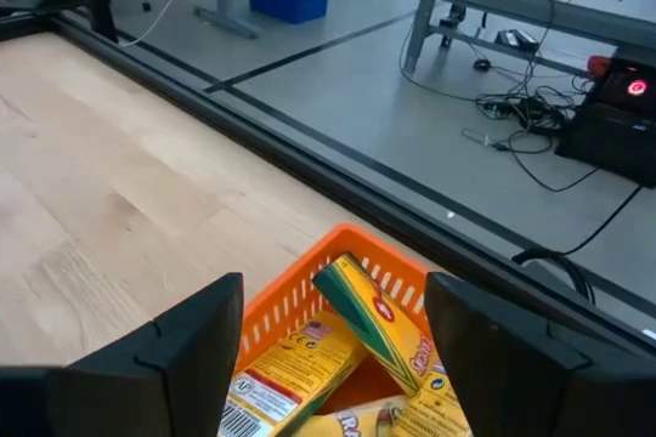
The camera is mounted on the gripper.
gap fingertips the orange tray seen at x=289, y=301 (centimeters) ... 8.9
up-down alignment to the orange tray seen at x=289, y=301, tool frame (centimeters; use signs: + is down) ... 5.0
